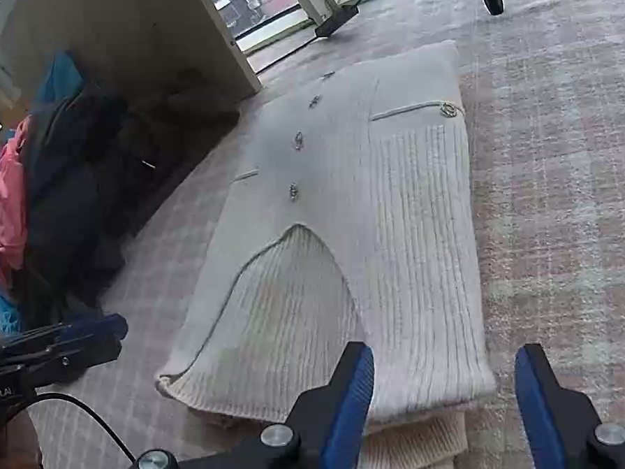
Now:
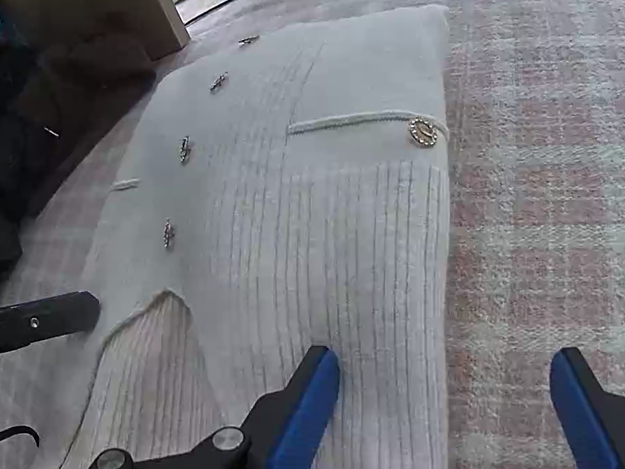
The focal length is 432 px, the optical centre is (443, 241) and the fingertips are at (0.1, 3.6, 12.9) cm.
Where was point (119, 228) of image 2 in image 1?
[245, 203]
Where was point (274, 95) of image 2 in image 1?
[356, 102]
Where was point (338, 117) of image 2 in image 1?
[398, 108]
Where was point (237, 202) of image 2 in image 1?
[341, 165]
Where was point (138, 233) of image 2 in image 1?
[261, 201]
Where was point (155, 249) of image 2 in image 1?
[278, 207]
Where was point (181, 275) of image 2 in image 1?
[304, 214]
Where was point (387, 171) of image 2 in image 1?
[431, 130]
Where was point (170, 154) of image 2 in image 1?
[286, 146]
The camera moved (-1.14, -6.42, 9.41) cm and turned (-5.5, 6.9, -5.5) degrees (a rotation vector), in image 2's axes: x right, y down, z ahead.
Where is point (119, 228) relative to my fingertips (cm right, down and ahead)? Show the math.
Match in image 1: (245, 203)
Lens distortion: significant, but it mostly cancels in the depth
With the camera's turn undone = (245, 203) rotated by (5.5, -6.9, 5.5) degrees = (181, 134)
Shift in y = 134 - 228 = -94 px
Pixels from centre = 134 - 241 = -107 px
Depth = (focal length × move down - pixels from centre × move ahead) / shift = (432 × (-6.42) - (-107) × 9.41) / (-94) = (-2773.44 - (-1006.87)) / (-94) = -1766.57 / (-94) = 18.8 cm
Right of the camera ≈ -17.9 cm
Down from the camera ≈ -0.7 cm
Offset = (right, down, depth) - fingertips = (-17.9, -0.7, 18.8) - (0.1, 3.6, 12.9) = (-18.0, -4.3, 5.9) cm
Between the fingers? no
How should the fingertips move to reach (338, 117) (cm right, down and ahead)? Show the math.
Match in image 1: (398, 108)
Lens distortion: small
With the camera's turn undone = (398, 108) rotated by (5.5, -6.9, 5.5) degrees = (358, 52)
Shift in y = 52 - 117 = -65 px
Pixels from centre = 52 - 241 = -189 px
Depth = (focal length × move down - pixels from centre × move ahead) / shift = (432 × (-6.42) - (-189) × 9.41) / (-65) = (-2773.44 - (-1778.49)) / (-65) = -994.95 / (-65) = 15.3 cm
Right of the camera ≈ -3.9 cm
Down from the camera ≈ -4.6 cm
Offset = (right, down, depth) - fingertips = (-3.9, -4.6, 15.3) - (0.1, 3.6, 12.9) = (-4.0, -8.2, 2.4) cm
Between the fingers? no
